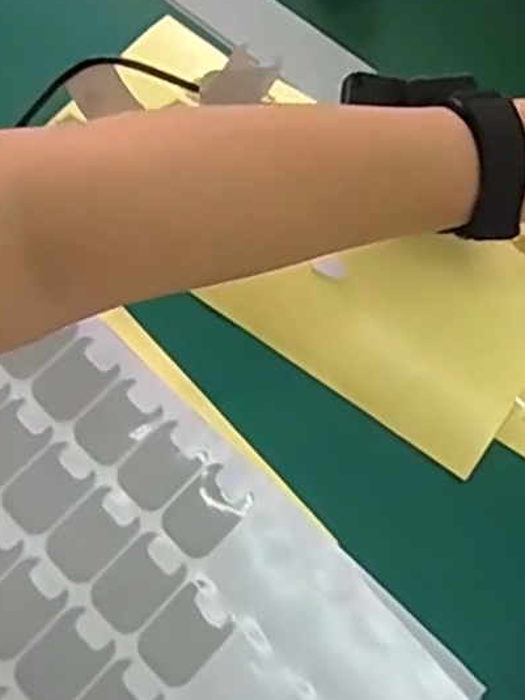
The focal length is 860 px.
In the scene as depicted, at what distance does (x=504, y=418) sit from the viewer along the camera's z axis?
14.54 inches

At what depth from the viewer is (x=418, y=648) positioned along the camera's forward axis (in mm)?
339

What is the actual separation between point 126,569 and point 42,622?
36 millimetres

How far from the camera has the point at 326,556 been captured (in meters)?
0.351

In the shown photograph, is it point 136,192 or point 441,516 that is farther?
point 441,516

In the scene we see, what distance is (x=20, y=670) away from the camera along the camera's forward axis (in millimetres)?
340

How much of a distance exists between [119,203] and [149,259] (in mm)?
26

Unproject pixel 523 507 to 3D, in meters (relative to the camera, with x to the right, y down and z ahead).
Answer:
(0.111, 0.066, 0.368)

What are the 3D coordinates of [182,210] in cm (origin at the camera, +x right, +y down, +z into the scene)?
(-2.6, -4.6, 27.8)

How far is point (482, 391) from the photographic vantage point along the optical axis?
0.375 meters

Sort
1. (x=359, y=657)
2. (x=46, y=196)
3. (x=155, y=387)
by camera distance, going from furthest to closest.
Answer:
(x=155, y=387) > (x=359, y=657) > (x=46, y=196)

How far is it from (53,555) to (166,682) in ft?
0.215

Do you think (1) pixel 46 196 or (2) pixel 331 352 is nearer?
(1) pixel 46 196

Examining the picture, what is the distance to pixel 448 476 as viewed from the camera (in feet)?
1.234

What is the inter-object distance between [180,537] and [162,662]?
4.5 cm

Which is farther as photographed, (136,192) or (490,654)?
(490,654)

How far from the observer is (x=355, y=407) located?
1.273ft

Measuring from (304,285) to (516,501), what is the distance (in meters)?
0.132

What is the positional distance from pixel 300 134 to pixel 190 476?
5.96 inches

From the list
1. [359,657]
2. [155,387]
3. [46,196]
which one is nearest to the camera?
[46,196]

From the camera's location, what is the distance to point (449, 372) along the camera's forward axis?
1.254ft

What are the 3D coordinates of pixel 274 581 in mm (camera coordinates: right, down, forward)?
(5, 89, 347)

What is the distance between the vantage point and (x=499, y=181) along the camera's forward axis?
0.333m
